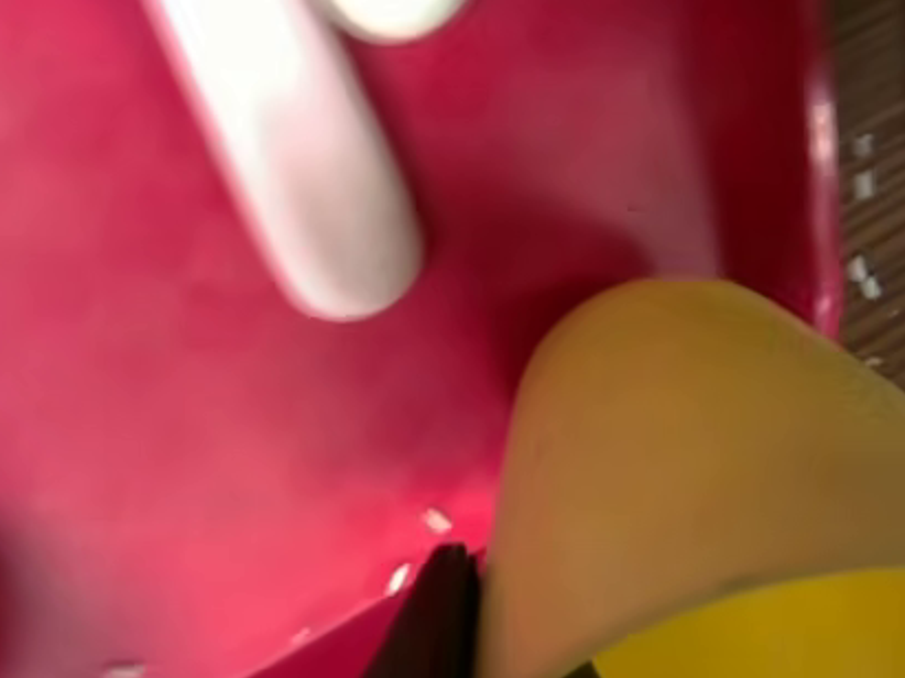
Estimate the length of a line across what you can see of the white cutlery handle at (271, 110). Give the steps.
Real size ~ 2.2 cm
Edges: (208, 140), (356, 72)
Size in pixels = sqrt((356 - 208)**2 + (140 - 72)**2) = 163 px
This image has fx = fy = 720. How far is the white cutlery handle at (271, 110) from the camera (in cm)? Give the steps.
Distance from the camera = focal length * real size / size in pixels = 720 * 2.2 / 163 = 9.7 cm
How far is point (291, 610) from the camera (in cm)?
14.8
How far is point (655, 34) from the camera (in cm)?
11.7
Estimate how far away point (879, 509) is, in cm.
6.2
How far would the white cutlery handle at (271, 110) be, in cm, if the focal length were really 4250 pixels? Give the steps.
Distance from the camera = focal length * real size / size in pixels = 4250 * 2.2 / 163 = 57.4 cm
